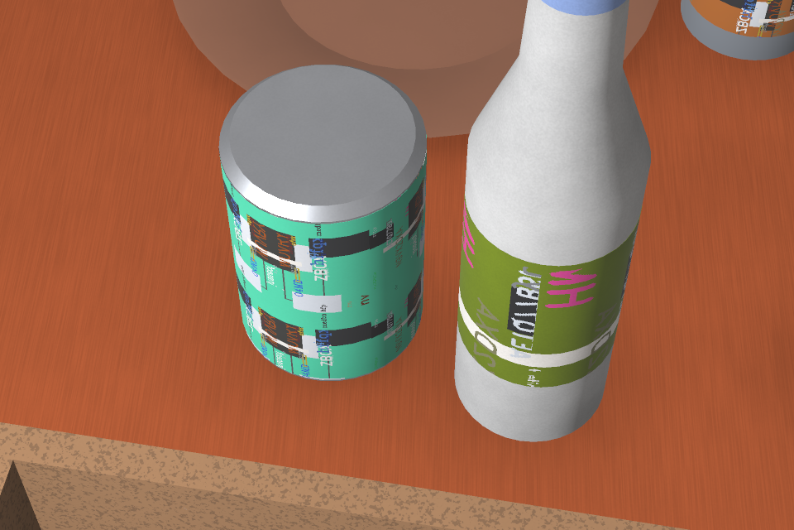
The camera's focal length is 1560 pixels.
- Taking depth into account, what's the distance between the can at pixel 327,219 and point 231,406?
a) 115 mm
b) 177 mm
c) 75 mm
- a
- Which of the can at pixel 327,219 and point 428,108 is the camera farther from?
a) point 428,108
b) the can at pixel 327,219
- a
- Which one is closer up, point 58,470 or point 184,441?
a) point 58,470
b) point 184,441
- a
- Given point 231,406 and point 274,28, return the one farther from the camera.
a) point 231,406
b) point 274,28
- b
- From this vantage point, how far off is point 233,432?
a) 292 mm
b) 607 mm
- b
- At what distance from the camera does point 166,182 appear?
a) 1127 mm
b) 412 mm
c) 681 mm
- c
